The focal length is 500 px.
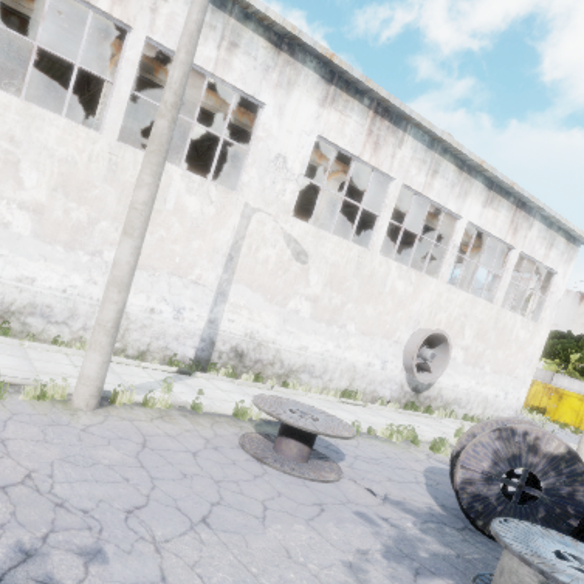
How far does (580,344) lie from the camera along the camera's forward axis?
4942 cm

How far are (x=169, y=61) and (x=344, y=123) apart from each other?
7438 millimetres

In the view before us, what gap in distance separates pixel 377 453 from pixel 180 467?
623 cm

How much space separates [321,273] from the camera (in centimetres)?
1683

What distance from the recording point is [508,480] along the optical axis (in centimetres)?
865

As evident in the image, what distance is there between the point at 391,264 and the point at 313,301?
3652mm

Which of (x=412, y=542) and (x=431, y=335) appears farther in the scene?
(x=431, y=335)

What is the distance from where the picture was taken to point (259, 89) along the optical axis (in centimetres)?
1438

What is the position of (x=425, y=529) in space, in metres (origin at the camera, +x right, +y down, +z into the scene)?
(2.15, 3.89, 8.09)

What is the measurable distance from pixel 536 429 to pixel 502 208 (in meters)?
15.2

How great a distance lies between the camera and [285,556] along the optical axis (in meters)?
5.66

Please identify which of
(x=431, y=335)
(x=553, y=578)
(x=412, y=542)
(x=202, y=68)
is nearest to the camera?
(x=553, y=578)

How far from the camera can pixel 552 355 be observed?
49.0m

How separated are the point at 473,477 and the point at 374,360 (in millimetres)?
10351

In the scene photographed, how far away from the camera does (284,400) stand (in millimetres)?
10181

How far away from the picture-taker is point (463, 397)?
22926mm

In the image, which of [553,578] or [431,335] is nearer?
[553,578]

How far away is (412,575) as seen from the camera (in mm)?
6310

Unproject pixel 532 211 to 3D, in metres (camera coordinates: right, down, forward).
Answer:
(10.37, -3.43, 23.22)

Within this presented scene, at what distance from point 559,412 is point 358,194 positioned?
22.6 metres

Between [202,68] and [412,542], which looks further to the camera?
[202,68]

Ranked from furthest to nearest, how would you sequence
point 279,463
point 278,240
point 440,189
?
point 440,189
point 278,240
point 279,463

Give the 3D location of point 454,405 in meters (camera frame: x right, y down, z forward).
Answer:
(7.15, 5.11, 22.63)
